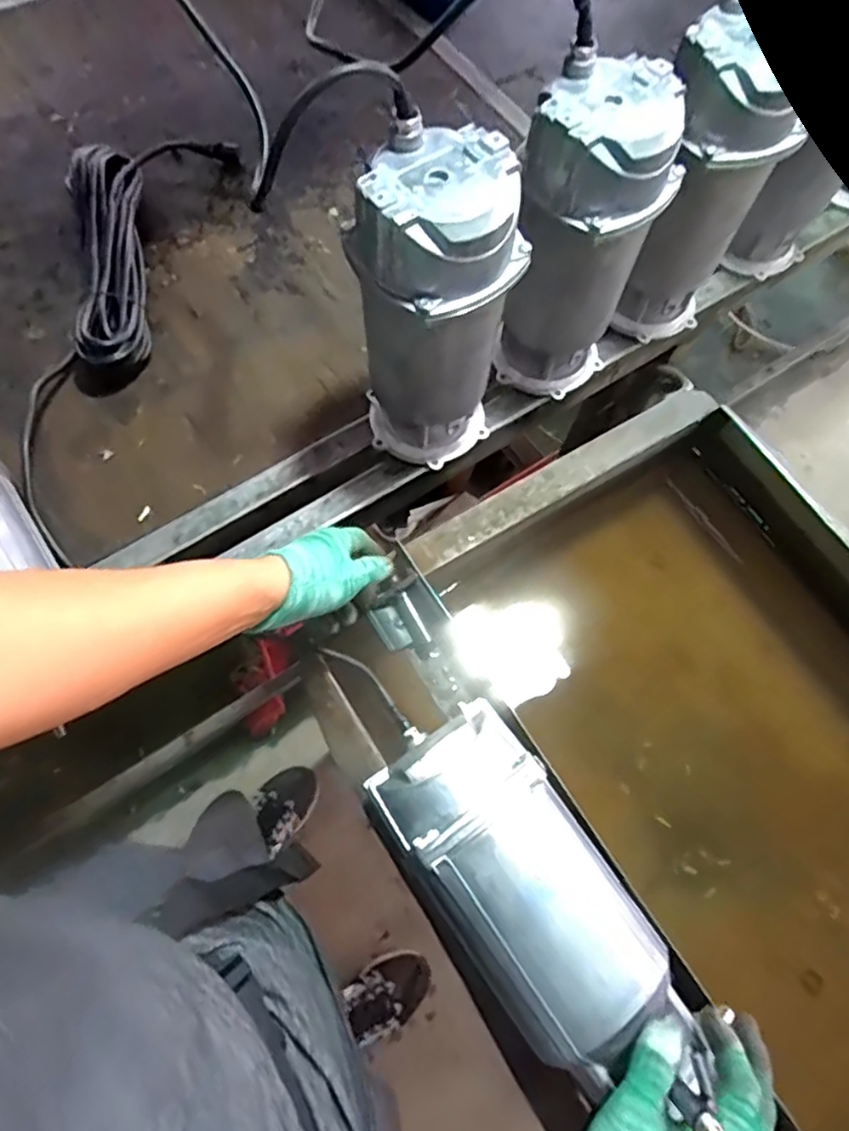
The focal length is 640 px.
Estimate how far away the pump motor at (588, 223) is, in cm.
62.9
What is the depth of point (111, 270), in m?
0.744
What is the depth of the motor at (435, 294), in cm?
59.5
